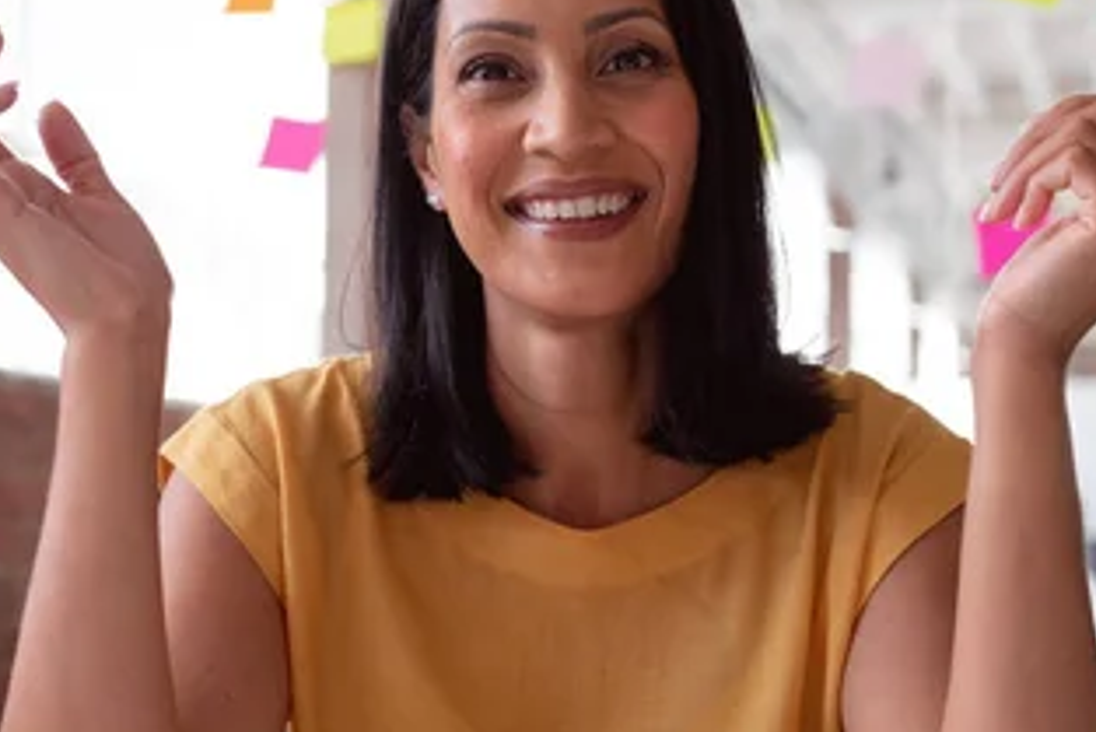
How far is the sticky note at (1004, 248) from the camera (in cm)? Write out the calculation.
Edge pixels: (985, 220), (985, 282)
Real size ≈ 3.4 cm
Apparent size = 282 − 220 = 62 px
Focal length ≈ 1980 px
Distance = focal length × real size / apparent size = 1980 × 3.4 / 62 = 108.6 cm
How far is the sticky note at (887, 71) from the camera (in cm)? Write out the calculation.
Edge pixels: (848, 71), (927, 71)
Real size ≈ 13.6 cm
Apparent size = 927 − 848 = 79 px
Distance = focal length × real size / apparent size = 1980 × 13.6 / 79 = 340.9 cm
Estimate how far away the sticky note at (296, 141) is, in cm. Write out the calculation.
Edge pixels: (263, 145), (325, 145)
Real size ≈ 10.8 cm
Apparent size = 325 − 263 = 62 px
Distance = focal length × real size / apparent size = 1980 × 10.8 / 62 = 344.9 cm
